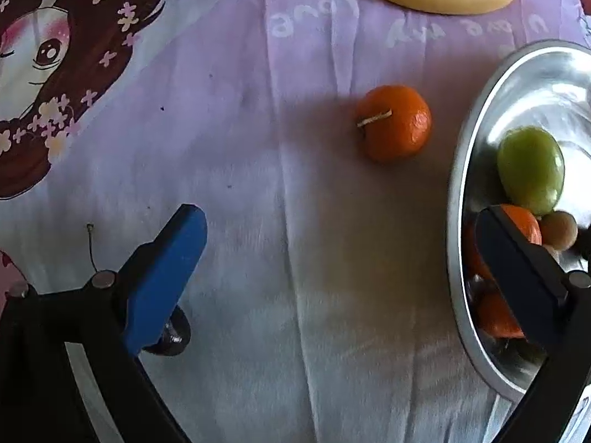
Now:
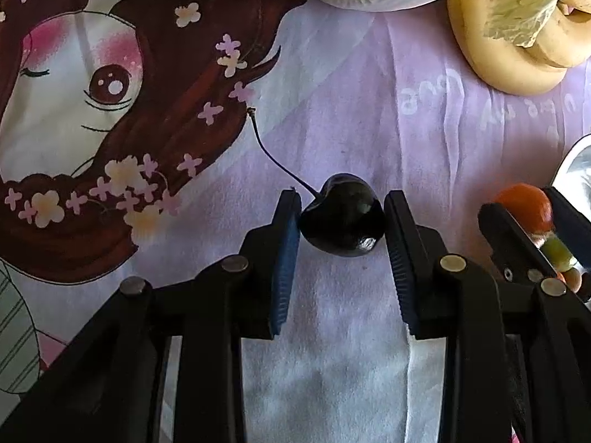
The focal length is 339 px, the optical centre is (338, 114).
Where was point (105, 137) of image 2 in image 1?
[41, 88]
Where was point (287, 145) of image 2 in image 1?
[159, 74]
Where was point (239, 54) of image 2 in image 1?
[133, 14]
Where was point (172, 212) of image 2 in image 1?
[74, 134]
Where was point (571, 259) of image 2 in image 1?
[549, 196]
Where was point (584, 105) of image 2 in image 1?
[562, 27]
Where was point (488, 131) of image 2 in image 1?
[398, 48]
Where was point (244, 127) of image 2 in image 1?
[128, 64]
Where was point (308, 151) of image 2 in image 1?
[177, 77]
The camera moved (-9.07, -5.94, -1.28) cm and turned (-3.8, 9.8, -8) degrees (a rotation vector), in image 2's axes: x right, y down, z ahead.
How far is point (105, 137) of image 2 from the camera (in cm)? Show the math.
Match in image 1: (41, 88)
Lens distortion: too large to triangulate
Estimated depth ~ 12.0 cm
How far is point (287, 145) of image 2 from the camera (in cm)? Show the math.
Match in image 1: (159, 74)
Lens distortion: too large to triangulate
Estimated depth ~ 15.2 cm
